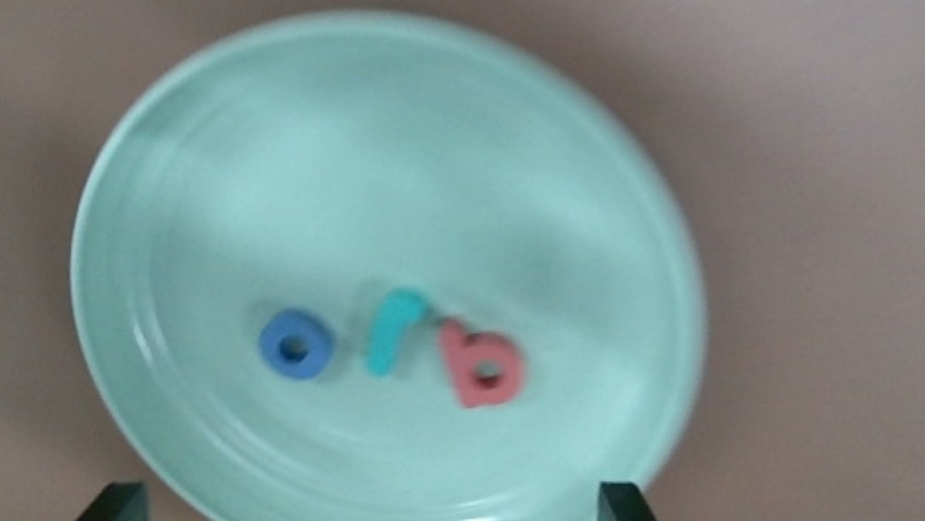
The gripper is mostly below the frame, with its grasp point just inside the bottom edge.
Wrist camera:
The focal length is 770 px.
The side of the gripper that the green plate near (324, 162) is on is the left.
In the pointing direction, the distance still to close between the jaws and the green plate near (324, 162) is 87 millimeters.
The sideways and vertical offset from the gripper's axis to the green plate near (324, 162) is 22 millimeters left and 70 millimeters up.
